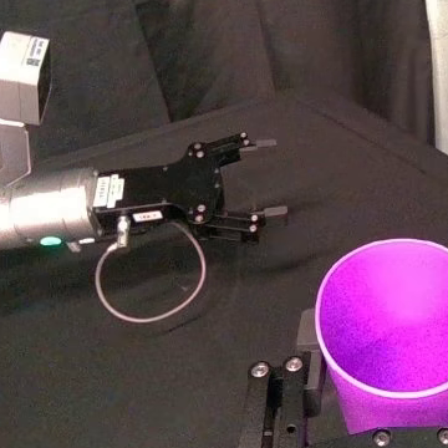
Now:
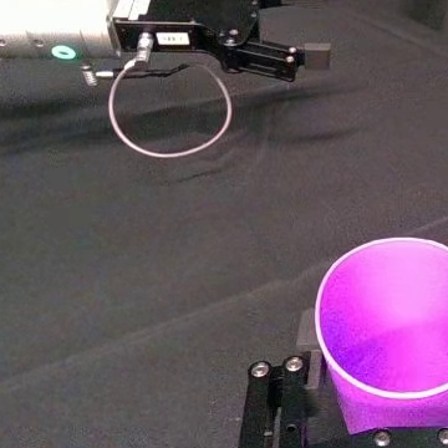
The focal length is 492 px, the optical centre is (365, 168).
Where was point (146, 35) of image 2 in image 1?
[123, 218]
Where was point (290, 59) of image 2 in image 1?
[253, 228]
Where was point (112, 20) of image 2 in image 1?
[92, 210]
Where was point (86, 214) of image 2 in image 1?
[83, 382]
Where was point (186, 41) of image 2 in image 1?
[159, 216]
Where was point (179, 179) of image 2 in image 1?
[164, 331]
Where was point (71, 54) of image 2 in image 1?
[57, 241]
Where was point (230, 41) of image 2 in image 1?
[199, 219]
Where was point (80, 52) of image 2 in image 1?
[64, 238]
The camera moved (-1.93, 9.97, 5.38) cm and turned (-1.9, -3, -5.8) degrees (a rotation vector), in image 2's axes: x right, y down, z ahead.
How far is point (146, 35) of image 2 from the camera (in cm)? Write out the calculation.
Same point in image 1: (123, 218)
Lens distortion: small
Without the rotation = (123, 218) rotated by (1.9, 3, 5.8) degrees = (152, 178)
Disparity in y = 178 - 35 = 143 px
Pixels from centre = 178 - 168 = 10 px
Depth = (focal length * move down - pixels from centre * move ahead) / disparity = (492 * 9.97 - 10 * 5.38) / 143 = (4905.24 - 53.8) / 143 = 4851.44 / 143 = 33.9 cm
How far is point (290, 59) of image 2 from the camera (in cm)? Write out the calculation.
Same point in image 1: (253, 228)
Lens distortion: small
Without the rotation = (253, 228) rotated by (1.9, 3, 5.8) degrees = (275, 201)
Disparity in y = 201 - 59 = 142 px
Pixels from centre = 201 - 168 = 33 px
Depth = (focal length * move down - pixels from centre * move ahead) / disparity = (492 * 9.97 - 33 * 5.38) / 142 = (4905.24 - 177.54) / 142 = 4727.7 / 142 = 33.3 cm
